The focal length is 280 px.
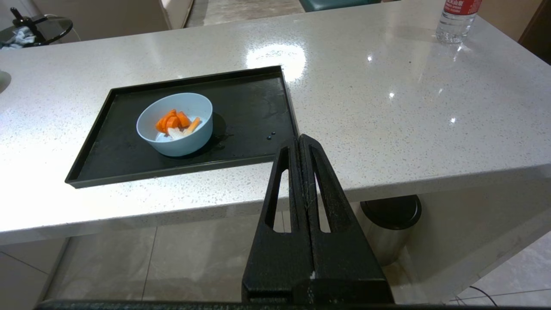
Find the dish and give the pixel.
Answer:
(174,123)

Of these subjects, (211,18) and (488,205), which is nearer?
(488,205)

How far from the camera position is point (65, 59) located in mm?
671

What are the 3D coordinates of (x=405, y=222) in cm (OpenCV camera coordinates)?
(42.6, 21.9, 91.4)

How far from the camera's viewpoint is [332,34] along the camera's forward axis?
0.67 meters

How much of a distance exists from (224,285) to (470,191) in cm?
92.6

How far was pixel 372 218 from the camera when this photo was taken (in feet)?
3.06

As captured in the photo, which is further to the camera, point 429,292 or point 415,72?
point 429,292

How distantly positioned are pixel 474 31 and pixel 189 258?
1.25 metres

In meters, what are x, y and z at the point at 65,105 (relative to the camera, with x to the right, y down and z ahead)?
(-0.415, -0.100, 0.543)

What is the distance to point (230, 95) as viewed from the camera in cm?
52.8

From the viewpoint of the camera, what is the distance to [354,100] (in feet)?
1.64

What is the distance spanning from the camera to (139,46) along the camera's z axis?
691 millimetres

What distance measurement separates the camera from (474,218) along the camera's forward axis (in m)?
0.72

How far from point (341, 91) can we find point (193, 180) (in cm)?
31.1

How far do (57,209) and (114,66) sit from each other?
0.38 metres

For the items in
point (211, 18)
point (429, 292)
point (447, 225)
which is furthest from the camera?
point (211, 18)

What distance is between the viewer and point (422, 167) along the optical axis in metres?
0.40
